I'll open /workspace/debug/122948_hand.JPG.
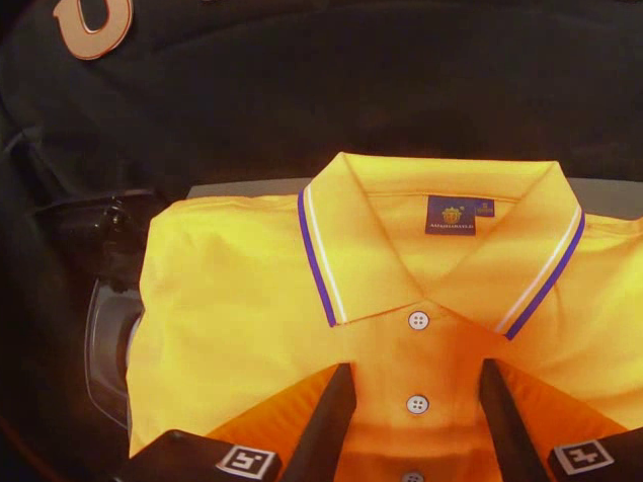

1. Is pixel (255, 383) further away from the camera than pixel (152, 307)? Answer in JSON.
{"answer": false}
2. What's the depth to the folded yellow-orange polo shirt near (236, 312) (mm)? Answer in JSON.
{"answer_mm": 186}
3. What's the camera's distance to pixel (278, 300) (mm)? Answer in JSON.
{"answer_mm": 187}
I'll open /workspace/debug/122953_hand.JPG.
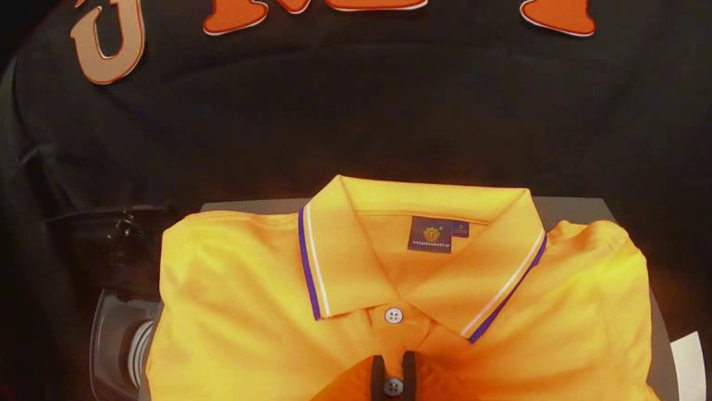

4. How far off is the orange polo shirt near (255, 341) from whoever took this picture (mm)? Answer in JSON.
{"answer_mm": 155}
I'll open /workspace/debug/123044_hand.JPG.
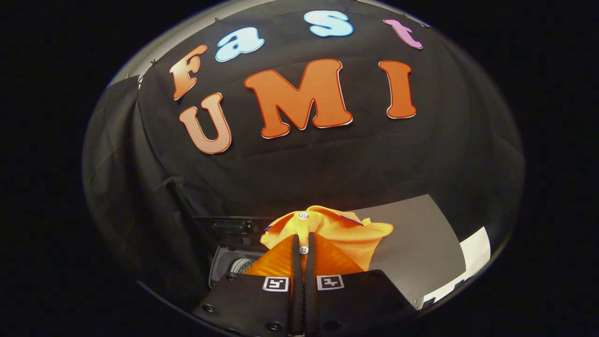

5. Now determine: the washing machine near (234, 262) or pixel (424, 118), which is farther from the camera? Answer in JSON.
{"answer": "washing machine near (234, 262)"}
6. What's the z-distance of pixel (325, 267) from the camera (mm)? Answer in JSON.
{"answer_mm": 85}
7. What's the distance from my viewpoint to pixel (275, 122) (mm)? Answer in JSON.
{"answer_mm": 592}
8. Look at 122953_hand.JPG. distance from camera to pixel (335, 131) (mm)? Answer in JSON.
{"answer_mm": 595}
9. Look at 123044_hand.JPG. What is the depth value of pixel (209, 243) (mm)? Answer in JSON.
{"answer_mm": 927}
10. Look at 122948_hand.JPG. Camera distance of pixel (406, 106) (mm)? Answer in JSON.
{"answer_mm": 527}
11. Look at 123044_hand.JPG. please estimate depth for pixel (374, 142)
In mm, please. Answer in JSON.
{"answer_mm": 613}
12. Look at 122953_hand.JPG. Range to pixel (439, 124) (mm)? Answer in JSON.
{"answer_mm": 565}
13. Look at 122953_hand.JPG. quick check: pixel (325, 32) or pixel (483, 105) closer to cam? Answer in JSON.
{"answer": "pixel (325, 32)"}
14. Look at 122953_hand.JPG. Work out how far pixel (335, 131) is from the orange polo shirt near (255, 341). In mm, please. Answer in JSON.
{"answer_mm": 508}
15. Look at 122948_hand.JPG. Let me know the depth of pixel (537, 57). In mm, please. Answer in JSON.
{"answer_mm": 368}
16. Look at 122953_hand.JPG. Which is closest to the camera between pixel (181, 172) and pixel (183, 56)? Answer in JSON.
{"answer": "pixel (183, 56)"}
